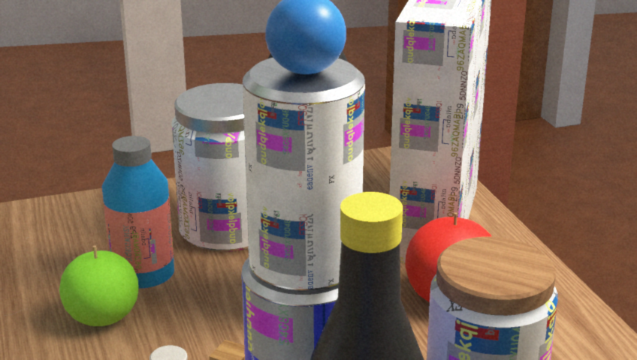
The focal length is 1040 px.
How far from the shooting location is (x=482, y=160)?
2150 millimetres

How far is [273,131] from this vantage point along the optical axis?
54.3 centimetres

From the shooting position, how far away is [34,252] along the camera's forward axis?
35.76 inches

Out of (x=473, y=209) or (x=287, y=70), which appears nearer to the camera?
(x=287, y=70)

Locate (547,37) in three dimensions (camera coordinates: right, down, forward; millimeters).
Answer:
(727, -455, 3294)

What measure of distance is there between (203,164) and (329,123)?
13.48 inches

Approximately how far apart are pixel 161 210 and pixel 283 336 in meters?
0.271

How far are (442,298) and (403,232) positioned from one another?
0.745 feet

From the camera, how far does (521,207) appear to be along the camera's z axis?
9.437 ft

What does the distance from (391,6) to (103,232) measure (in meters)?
2.299

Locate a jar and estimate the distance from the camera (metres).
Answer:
[211, 166], 0.865 metres

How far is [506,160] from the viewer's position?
2171 millimetres

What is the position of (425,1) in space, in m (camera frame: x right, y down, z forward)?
(0.087, -0.145, 0.841)

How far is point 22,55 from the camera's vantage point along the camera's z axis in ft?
12.976

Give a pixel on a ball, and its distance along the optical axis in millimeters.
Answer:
[305, 34], 529 millimeters

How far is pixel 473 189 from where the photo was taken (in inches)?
38.57

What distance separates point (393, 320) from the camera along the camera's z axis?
0.514m

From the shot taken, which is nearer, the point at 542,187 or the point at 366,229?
the point at 366,229

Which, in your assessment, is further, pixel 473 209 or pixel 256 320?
pixel 473 209
